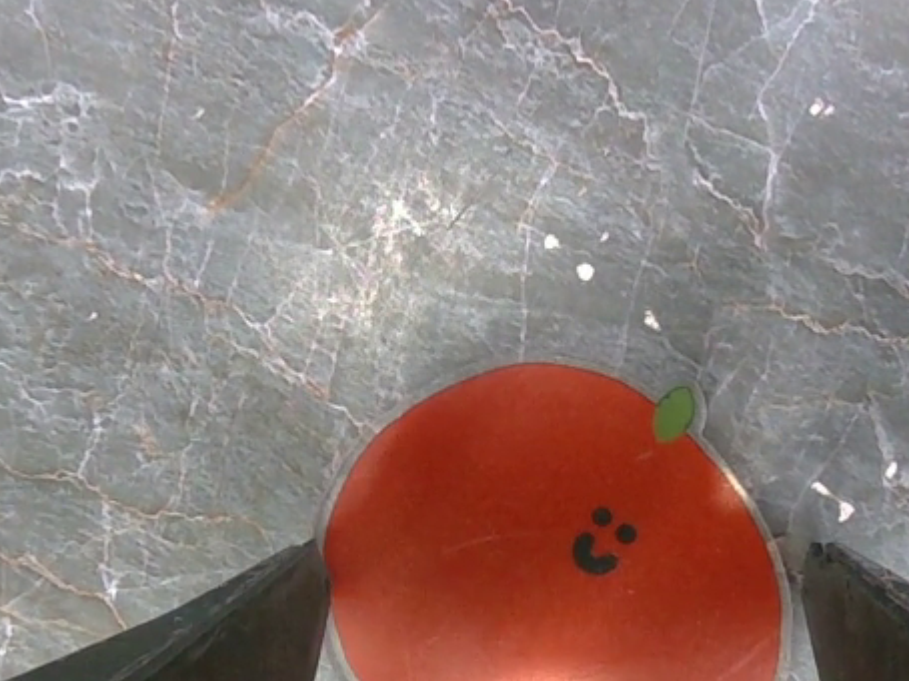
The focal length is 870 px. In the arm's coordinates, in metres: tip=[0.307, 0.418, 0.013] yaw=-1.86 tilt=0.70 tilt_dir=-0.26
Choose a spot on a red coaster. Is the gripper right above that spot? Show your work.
Red coaster: at (559, 589)
Going straight down, the gripper lands at: (561, 560)
Gap right in the image ≈ 0.000 m
Gap up in the image ≈ -0.005 m
Image right, in the arm's axes = (cos(yaw), sin(yaw)) = (cos(-1.86), sin(-1.86)) = (-0.285, -0.958)
Image up, in the arm's axes = (-sin(yaw), cos(yaw)) = (0.958, -0.285)
Move = gap right × image right + gap up × image up = 0.000 × (-0.285, -0.958) + (-0.005) × (0.958, -0.285) = (-0.005, 0.001) m
New position = tip + move = (0.307, 0.418) + (-0.005, 0.001) = (0.302, 0.419) m
Distance to move = √((-0.005)² + 0.001²) = 0.005 m
Lined up (within 0.02 m)? 0.005 < 0.02, so yes
